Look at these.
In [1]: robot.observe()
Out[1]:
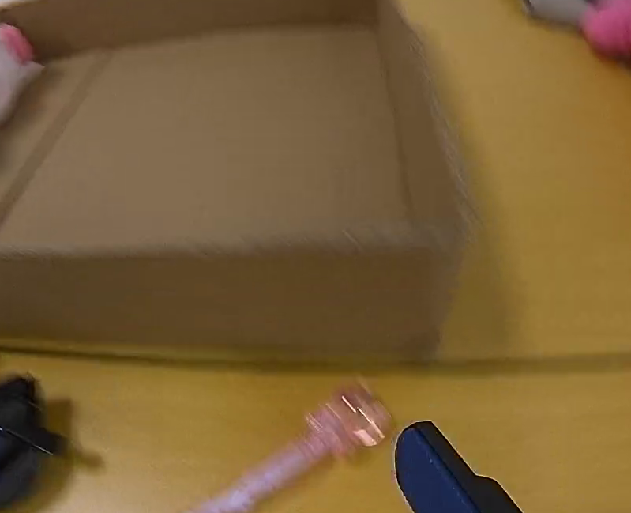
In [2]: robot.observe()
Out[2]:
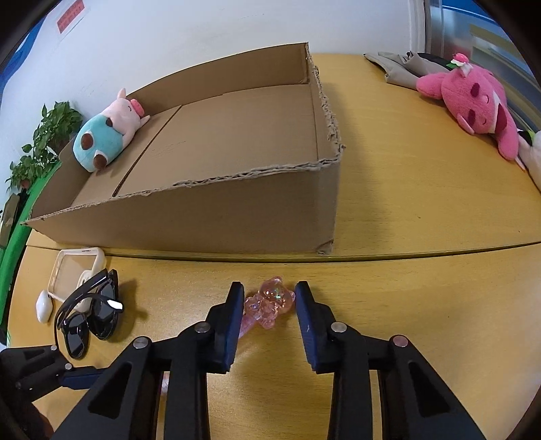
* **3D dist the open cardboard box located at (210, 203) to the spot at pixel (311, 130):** 0.176 metres
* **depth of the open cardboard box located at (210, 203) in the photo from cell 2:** 0.089 metres
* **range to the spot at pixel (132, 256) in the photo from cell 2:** 0.169 metres
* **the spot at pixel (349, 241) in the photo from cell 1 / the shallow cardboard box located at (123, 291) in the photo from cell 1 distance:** 0.084 metres
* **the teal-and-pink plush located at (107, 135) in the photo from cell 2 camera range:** 0.242 metres
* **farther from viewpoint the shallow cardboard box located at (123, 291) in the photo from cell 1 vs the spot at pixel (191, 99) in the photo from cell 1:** The spot at pixel (191, 99) in the photo from cell 1
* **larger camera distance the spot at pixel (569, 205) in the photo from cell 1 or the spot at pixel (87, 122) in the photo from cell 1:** The spot at pixel (87, 122) in the photo from cell 1
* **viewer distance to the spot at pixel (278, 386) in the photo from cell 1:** 0.202 metres
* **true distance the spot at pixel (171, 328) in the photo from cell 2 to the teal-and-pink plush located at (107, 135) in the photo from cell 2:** 0.325 metres
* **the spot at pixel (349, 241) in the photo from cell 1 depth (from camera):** 0.137 metres
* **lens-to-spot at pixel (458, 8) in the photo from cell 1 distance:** 0.478 metres
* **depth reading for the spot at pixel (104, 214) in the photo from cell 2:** 0.104 metres
